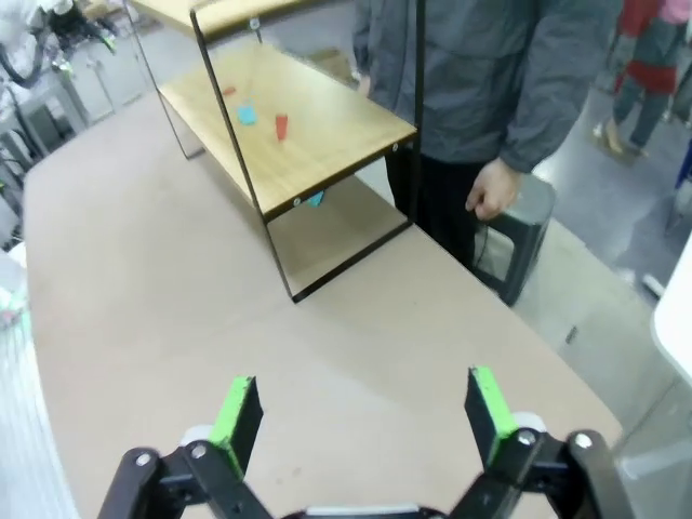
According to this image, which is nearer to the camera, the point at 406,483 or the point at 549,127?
the point at 406,483

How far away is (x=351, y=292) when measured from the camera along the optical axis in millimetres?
492

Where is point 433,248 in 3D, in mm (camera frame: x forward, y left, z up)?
(523, -117, 29)

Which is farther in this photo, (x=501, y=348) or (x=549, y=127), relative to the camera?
(x=549, y=127)

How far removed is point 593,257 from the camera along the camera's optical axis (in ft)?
4.758

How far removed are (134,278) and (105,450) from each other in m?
0.261

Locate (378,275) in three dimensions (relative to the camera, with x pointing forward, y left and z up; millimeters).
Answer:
(504, -41, -7)

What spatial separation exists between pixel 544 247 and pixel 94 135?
1.652 metres

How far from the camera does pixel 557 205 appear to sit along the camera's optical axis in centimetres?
163.1

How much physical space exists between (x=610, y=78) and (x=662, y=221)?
131.3 cm

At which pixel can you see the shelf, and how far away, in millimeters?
[293,120], 443 millimeters

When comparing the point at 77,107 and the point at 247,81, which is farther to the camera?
the point at 77,107

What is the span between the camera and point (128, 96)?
2588 mm

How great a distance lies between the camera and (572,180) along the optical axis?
5.658ft

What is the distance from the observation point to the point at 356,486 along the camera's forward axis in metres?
0.358

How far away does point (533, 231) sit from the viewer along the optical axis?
3.685 feet

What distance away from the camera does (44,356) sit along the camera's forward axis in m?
0.461

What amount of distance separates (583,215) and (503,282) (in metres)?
0.648
